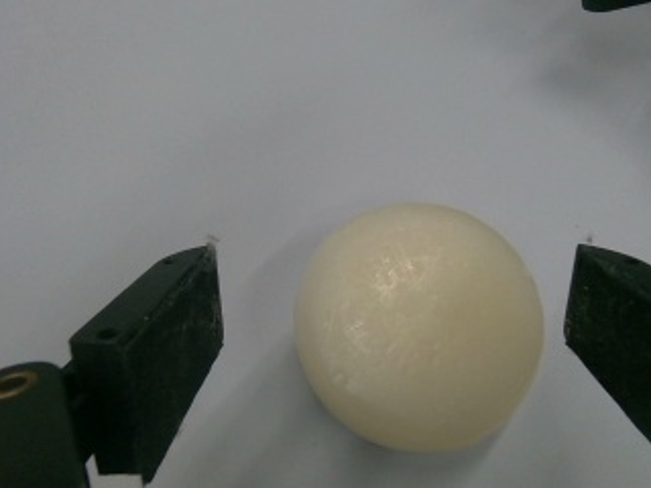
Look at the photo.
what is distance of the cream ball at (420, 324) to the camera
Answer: 0.105 m.
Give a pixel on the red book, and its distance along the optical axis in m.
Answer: Can't see any red book.
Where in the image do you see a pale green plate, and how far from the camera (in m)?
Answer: Not found.
